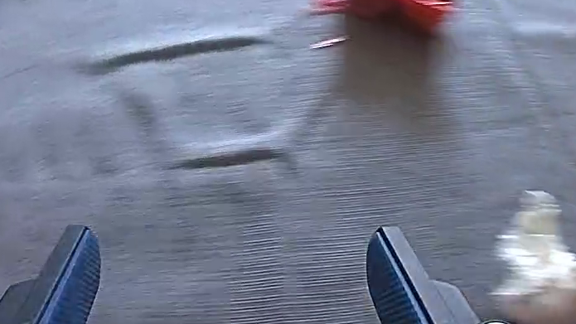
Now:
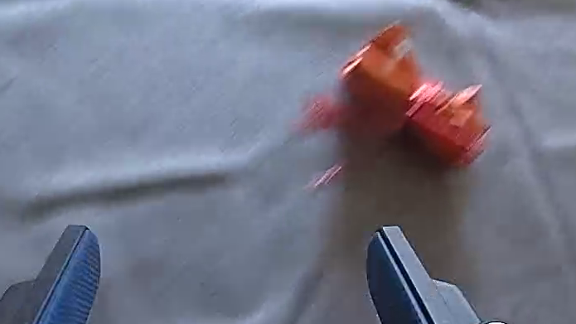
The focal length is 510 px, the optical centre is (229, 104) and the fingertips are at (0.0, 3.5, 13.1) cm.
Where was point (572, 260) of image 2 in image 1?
[547, 113]
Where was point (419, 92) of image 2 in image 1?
out of view
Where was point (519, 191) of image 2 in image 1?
[493, 59]
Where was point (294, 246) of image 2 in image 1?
[304, 85]
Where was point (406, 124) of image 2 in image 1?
[388, 1]
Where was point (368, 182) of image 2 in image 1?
[362, 46]
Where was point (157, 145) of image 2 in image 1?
[198, 24]
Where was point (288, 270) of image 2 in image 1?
[300, 101]
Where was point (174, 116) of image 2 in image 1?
[212, 6]
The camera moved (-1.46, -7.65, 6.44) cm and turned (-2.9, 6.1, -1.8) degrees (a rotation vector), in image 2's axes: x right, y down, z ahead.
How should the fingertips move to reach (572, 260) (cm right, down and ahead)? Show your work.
In image 1: (547, 113)
Lens distortion: too large to triangulate
Depth by eye ≈ 19.5 cm
Right of the camera ≈ 16.4 cm
Down from the camera ≈ 7.5 cm
From the fingertips = (right, down, depth) - fingertips = (16.4, 7.5, 19.5) - (0.0, 3.5, 13.1) = (16.4, 4.0, 6.4) cm
Between the fingers? no
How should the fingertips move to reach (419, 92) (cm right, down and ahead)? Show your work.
In image 1: out of view, so can't triangulate
Depth by eye ≈ 20.9 cm
Right of the camera ≈ 8.2 cm
Down from the camera ≈ -0.5 cm
From the fingertips = (right, down, depth) - fingertips = (8.2, -0.5, 20.9) - (0.0, 3.5, 13.1) = (8.2, -4.0, 7.8) cm
Between the fingers? no
